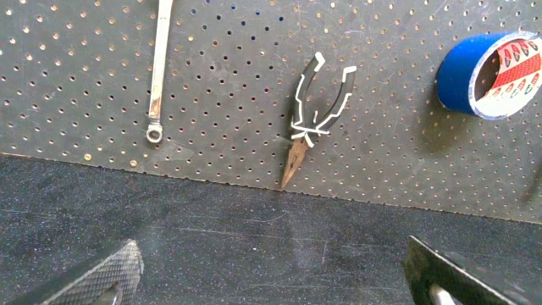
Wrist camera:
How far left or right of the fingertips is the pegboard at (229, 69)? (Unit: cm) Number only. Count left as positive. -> +5.7
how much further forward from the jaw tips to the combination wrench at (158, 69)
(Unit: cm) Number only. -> 23.2
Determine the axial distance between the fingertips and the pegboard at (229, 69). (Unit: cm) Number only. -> 24.7
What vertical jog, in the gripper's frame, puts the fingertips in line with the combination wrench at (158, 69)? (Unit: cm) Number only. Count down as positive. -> -2.3
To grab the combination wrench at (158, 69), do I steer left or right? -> left
